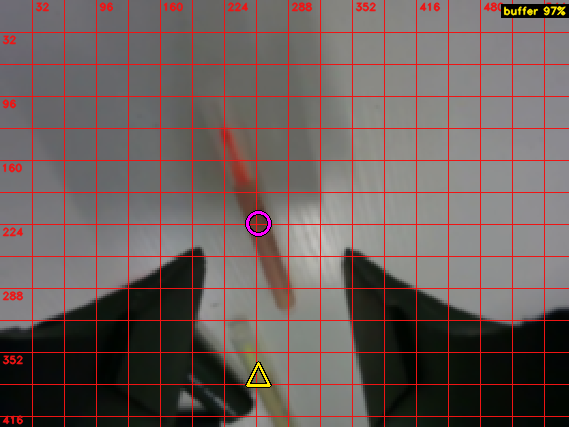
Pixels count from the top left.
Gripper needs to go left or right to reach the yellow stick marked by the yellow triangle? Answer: left
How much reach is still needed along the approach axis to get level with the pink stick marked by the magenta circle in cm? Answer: 2.7cm
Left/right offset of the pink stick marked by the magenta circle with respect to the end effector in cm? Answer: 0.8cm left
